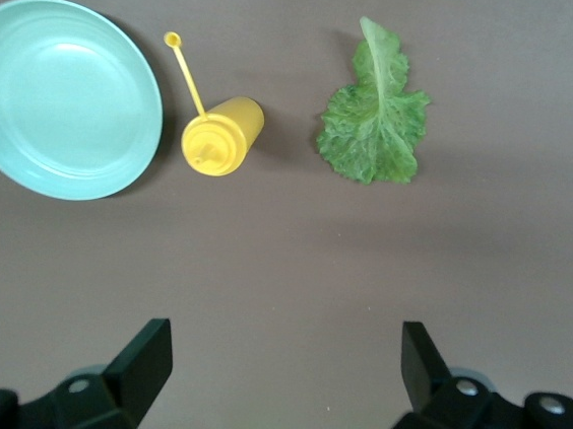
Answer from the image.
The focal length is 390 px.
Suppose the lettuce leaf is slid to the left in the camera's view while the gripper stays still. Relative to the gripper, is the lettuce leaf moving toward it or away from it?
toward it
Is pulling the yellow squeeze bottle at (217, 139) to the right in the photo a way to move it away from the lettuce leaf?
no
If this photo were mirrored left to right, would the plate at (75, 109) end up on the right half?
yes
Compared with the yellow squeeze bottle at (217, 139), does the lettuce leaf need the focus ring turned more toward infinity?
yes
